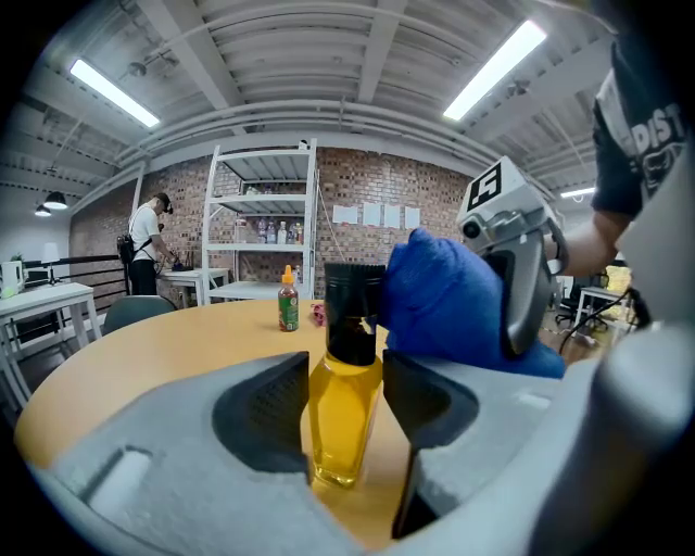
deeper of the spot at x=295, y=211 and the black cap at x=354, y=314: The spot at x=295, y=211
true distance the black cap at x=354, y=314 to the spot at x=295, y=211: 1.93 meters
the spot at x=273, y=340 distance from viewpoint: 0.37 meters
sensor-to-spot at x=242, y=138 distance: 1.64 meters
